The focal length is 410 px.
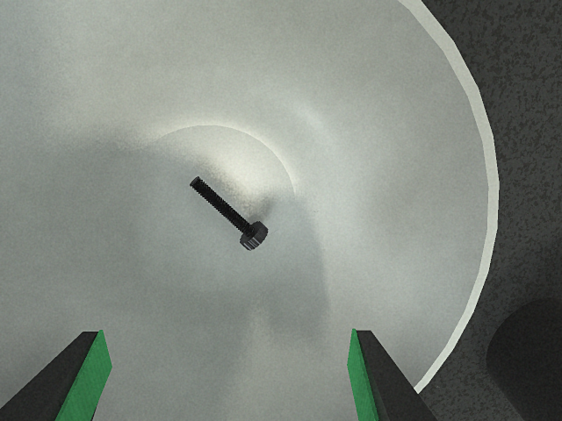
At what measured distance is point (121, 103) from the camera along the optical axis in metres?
0.112

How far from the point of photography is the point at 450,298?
0.381 ft

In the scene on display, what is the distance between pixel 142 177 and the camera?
0.122 meters

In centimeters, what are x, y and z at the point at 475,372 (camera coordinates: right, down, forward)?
(9.0, 7.5, 18.7)

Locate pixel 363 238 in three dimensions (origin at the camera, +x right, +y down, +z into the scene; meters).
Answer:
(0.027, 0.009, 0.135)

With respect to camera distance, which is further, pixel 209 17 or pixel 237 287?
pixel 237 287

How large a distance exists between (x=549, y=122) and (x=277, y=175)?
10.7 cm

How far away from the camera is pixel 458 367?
0.602 feet

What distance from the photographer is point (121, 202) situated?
12.3cm

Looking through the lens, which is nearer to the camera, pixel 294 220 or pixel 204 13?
pixel 204 13

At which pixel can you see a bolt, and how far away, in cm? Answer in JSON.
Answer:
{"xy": [248, 230], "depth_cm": 12.8}

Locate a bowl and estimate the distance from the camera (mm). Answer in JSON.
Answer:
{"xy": [285, 150], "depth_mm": 129}

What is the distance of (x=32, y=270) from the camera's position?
0.114 m

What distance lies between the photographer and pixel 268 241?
138mm

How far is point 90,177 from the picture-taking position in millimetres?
118

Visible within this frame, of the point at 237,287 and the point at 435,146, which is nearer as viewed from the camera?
the point at 435,146

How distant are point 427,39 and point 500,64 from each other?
0.071 metres

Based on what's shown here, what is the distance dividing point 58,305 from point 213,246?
0.049 metres

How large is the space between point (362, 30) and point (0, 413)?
11.3cm
